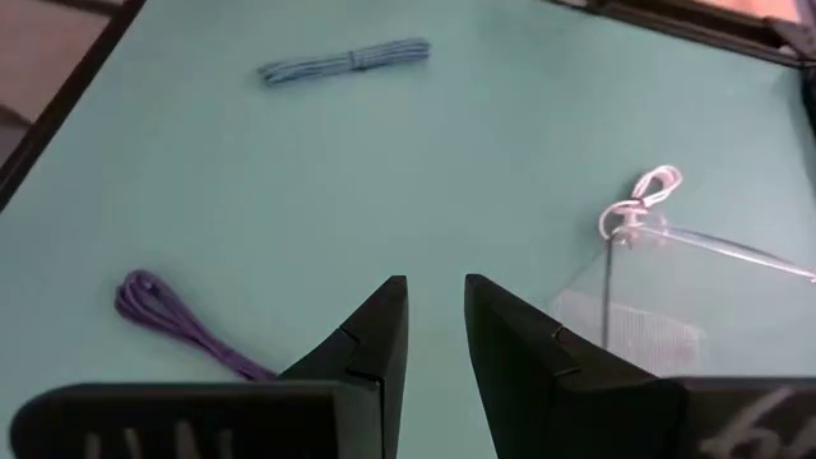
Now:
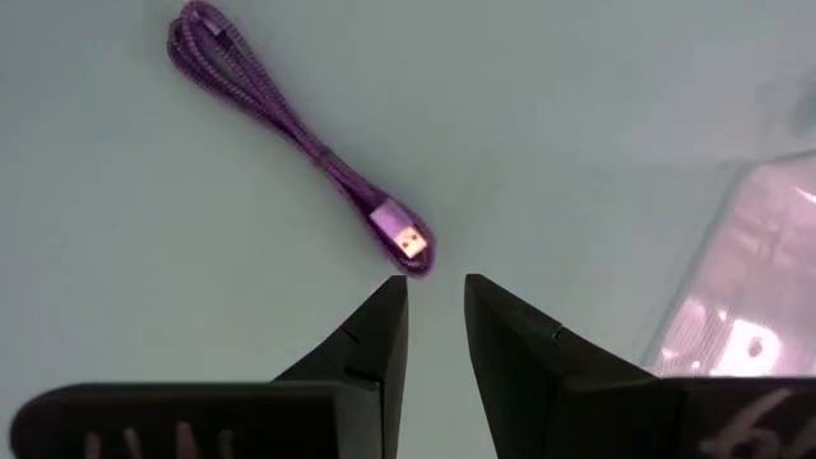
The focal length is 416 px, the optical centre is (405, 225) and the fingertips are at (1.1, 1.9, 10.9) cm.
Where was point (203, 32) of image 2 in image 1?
[140, 288]
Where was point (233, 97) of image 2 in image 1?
[161, 327]
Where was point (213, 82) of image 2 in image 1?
[147, 320]
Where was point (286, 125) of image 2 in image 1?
[199, 338]
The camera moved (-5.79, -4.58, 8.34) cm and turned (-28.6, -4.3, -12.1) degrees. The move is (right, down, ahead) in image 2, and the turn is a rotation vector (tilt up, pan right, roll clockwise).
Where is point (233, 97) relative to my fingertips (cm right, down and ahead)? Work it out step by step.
Same point in image 1: (161, 327)
Lens distortion: small, but the parallax is too slight for a reliable depth
Estimated depth ≈ 19.3 cm
Right of the camera = (x - centre x) · depth / focal length = (233 - 405) · 19.3 / 416 = -8.0 cm
Down from the camera = (y - centre y) · depth / focal length = (97 - 225) · 19.3 / 416 = -5.9 cm
Offset = (right, down, depth) - fingertips = (-8.0, -5.9, 19.3) - (1.1, 1.9, 10.9) = (-9.1, -7.8, 8.4) cm
Between the fingers? no
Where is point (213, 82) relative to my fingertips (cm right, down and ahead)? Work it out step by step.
Same point in image 1: (147, 320)
Lens distortion: small, but the parallax is too slight for a reliable depth
Estimated depth ≈ 19.0 cm
Right of the camera = (x - centre x) · depth / focal length = (213 - 405) · 19.0 / 416 = -8.8 cm
Down from the camera = (y - centre y) · depth / focal length = (82 - 225) · 19.0 / 416 = -6.5 cm
Offset = (right, down, depth) - fingertips = (-8.8, -6.5, 19.0) - (1.1, 1.9, 10.9) = (-9.9, -8.4, 8.1) cm
Between the fingers? no
